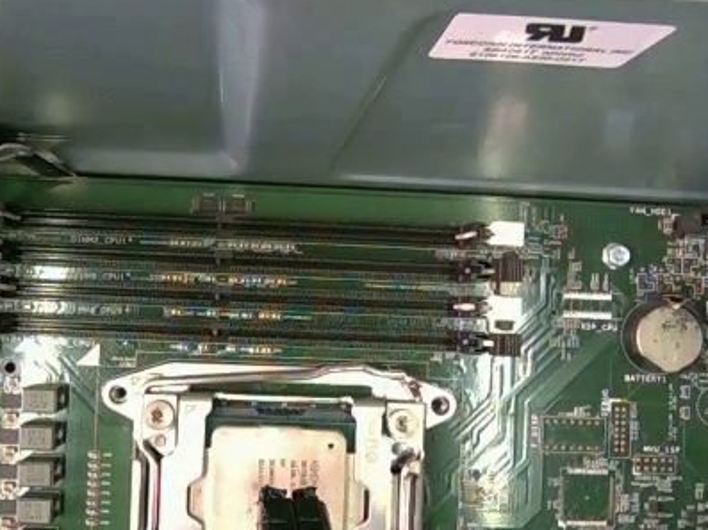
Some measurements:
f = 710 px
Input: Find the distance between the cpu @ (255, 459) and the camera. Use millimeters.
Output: 202 mm
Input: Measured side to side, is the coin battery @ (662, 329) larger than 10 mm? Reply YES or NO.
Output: YES
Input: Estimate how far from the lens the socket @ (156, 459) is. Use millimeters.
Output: 204 mm
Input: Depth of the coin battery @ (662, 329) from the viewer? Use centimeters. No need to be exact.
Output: 21 cm
